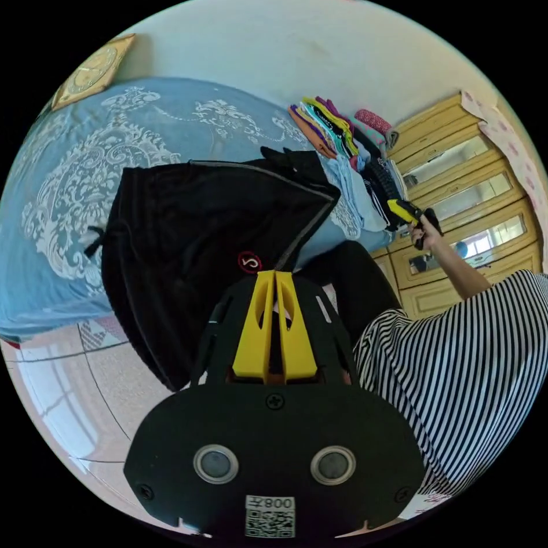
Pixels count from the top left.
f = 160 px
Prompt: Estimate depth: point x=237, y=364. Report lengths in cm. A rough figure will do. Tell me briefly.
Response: It's 6 cm away.

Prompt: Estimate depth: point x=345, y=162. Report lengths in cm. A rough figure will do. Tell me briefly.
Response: It's 62 cm away.

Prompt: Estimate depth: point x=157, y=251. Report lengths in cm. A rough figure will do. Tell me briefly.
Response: It's 21 cm away.

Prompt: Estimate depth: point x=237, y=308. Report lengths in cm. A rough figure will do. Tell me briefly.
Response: It's 9 cm away.

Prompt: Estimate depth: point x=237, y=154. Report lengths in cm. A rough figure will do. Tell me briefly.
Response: It's 37 cm away.

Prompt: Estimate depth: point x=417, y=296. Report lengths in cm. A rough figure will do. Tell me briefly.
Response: It's 106 cm away.

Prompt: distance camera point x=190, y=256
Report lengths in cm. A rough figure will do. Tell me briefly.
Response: It's 24 cm away.

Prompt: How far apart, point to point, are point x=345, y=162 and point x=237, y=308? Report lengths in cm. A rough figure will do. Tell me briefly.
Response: approx 83 cm

